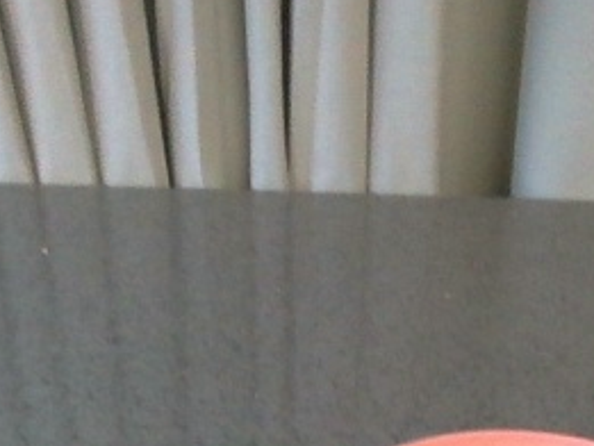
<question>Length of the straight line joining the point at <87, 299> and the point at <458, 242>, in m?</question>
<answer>0.251 m</answer>
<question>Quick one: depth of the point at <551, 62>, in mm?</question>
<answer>642 mm</answer>
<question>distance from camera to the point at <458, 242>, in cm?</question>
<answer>62.7 cm</answer>
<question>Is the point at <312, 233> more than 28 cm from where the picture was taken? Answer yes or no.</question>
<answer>Yes</answer>
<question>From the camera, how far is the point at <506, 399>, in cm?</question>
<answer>45.2 cm</answer>
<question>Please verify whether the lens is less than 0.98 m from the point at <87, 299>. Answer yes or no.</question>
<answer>Yes</answer>
